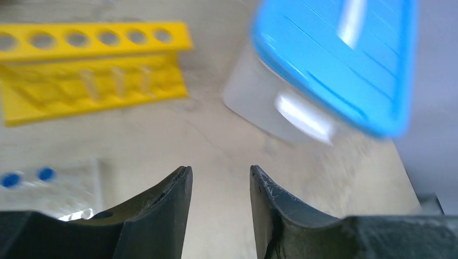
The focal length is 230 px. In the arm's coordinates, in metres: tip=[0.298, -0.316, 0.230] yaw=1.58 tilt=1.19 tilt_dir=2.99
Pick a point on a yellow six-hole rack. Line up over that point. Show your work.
Yellow six-hole rack: pixel (115, 72)
Going straight down, the gripper lands at: (170, 190)
Gap right in the picture ≈ -0.088 m
Gap up in the picture ≈ 0.126 m
Picture right, in the arm's axes = (cos(yaw), sin(yaw)) = (cos(1.58), sin(1.58)) = (-0.009, 1.000)
Picture up, in the arm's axes = (-sin(yaw), cos(yaw)) = (-1.000, -0.009)
Move = gap right × picture right + gap up × picture up = -0.088 × (-0.009, 1.000) + 0.126 × (-1.000, -0.009) = (-0.125, -0.089) m
Goal = tip + move = (0.298, -0.316) + (-0.125, -0.089) = (0.173, -0.405) m
Distance to move = √((-0.125)² + (-0.089)²) = 0.153 m
Lined up already (within 0.02 m)? 0.153 ≥ 0.02, so no
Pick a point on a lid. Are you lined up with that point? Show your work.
Lid: pixel (336, 44)
Going straight down, the gripper lands at: (170, 190)
Gap right in the picture ≈ 0.156 m
Gap up in the picture ≈ 0.167 m
Picture right, in the arm's axes = (cos(yaw), sin(yaw)) = (cos(1.58), sin(1.58)) = (-0.009, 1.000)
Picture up, in the arm's axes = (-sin(yaw), cos(yaw)) = (-1.000, -0.009)
Move = gap right × picture right + gap up × picture up = 0.156 × (-0.009, 1.000) + 0.167 × (-1.000, -0.009) = (-0.168, 0.154) m
Goal = tip + move = (0.298, -0.316) + (-0.168, 0.154) = (0.130, -0.162) m
Distance to move = √((-0.168)² + 0.154²) = 0.228 m
Lined up (within 0.02 m)? 0.228 ≥ 0.02, so no
